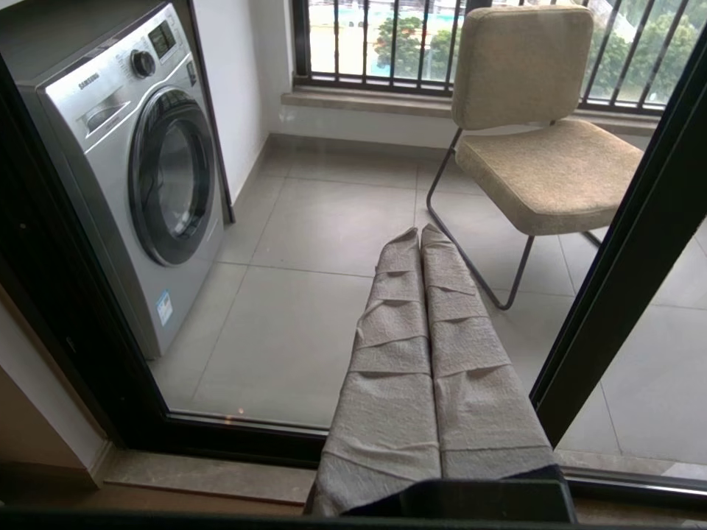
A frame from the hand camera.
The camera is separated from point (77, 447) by 111.6 centimeters.
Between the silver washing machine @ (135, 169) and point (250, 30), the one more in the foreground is the silver washing machine @ (135, 169).
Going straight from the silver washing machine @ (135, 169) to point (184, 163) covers 26.0 centimeters.
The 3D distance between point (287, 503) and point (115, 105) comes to 96.2 centimeters.
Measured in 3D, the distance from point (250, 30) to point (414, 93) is 71.4 centimeters.
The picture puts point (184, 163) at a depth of 135.0 centimeters.
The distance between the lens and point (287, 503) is 107.8 centimeters.
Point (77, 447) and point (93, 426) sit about 6.2 centimeters from each other.
